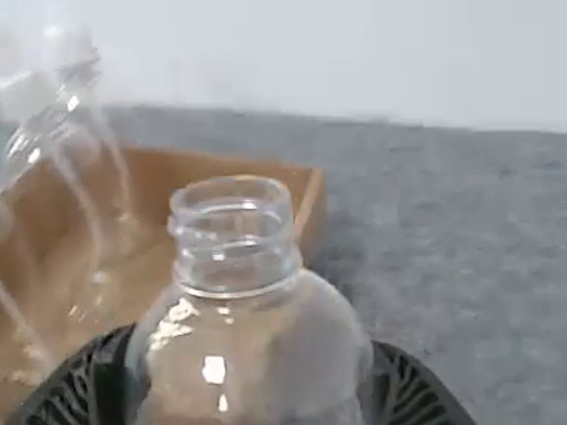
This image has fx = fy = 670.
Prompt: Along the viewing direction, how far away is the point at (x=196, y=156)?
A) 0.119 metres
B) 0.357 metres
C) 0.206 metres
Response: B

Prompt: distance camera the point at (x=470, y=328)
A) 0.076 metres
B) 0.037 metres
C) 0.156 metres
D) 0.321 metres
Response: D

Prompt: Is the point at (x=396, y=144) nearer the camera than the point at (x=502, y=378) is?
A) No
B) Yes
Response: A

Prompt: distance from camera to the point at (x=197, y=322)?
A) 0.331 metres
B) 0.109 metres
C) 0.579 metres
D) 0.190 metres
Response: B

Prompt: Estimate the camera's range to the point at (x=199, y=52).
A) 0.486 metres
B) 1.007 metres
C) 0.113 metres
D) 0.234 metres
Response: A

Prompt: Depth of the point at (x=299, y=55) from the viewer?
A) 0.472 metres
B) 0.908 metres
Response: A

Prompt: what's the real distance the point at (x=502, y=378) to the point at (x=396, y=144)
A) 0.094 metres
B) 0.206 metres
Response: B

